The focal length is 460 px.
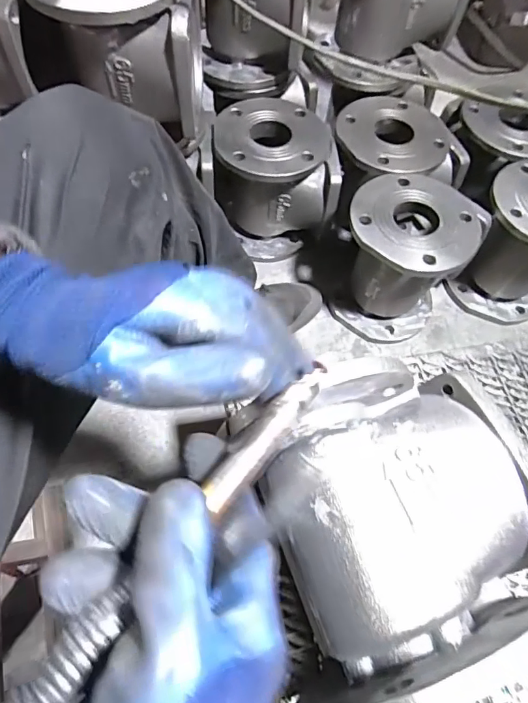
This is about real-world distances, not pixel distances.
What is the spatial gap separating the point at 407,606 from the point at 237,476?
0.503ft

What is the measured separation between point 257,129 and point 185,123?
16.0 cm

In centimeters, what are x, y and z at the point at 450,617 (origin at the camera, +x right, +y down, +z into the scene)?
(11.2, 16.0, 27.7)

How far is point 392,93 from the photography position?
30.10 inches

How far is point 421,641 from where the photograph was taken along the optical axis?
27.7 centimetres

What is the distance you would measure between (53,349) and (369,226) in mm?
512

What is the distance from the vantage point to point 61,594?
17.7cm

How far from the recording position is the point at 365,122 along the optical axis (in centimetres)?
72.7

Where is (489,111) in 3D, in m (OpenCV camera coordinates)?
(0.369, -0.394, 0.755)

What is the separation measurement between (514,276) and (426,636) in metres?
0.64

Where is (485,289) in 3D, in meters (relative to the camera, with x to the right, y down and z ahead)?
(0.377, -0.105, 0.785)

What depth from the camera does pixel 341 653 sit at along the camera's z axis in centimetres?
29.0

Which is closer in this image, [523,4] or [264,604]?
[264,604]

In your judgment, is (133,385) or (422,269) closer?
(133,385)

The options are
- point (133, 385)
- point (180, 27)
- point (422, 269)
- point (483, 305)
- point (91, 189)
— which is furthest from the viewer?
point (483, 305)

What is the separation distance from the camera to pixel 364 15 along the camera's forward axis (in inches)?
26.63

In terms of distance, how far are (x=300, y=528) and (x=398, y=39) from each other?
756mm

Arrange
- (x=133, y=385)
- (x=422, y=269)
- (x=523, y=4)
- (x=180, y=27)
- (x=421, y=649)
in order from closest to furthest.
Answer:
(x=133, y=385), (x=421, y=649), (x=180, y=27), (x=422, y=269), (x=523, y=4)

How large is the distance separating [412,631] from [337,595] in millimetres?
47

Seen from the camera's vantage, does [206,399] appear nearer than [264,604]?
No

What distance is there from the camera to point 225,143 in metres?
0.69

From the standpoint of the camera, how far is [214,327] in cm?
22.2

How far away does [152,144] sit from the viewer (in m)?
0.34
